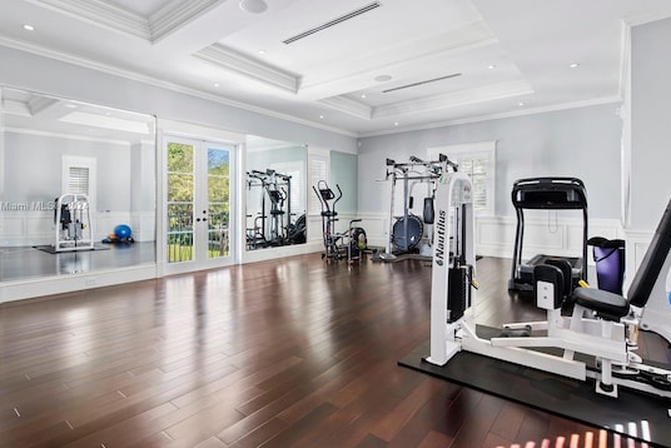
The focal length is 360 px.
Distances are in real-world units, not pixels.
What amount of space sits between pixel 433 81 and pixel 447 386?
210 inches

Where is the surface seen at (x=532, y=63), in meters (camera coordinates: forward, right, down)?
(4.90, 2.75, -2.25)

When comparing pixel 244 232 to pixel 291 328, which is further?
pixel 244 232

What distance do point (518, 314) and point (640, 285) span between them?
6.28 feet

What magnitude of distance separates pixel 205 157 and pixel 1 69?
115 inches

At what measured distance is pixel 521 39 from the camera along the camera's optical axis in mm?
4161

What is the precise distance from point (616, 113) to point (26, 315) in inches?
362

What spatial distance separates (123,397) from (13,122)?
14.2ft

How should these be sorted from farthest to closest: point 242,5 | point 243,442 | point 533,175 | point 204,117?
1. point 533,175
2. point 204,117
3. point 242,5
4. point 243,442

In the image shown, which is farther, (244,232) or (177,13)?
(244,232)

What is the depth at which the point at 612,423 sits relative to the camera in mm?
1990

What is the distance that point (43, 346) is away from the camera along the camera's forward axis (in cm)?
301

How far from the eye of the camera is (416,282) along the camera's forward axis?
18.0 ft

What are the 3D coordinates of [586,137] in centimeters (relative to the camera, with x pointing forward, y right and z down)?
(685, 482, -169)

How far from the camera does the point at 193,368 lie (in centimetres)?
262

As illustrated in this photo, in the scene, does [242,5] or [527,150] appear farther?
[527,150]

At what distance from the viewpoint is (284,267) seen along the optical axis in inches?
268

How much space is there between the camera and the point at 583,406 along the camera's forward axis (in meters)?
2.15

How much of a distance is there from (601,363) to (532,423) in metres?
0.77

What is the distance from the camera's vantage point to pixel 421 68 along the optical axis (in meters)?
5.31

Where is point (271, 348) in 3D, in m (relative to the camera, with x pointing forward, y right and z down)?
(2.97, -0.53, 1.02)

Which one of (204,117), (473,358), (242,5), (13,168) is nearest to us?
(473,358)

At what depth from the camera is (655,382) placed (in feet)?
7.40
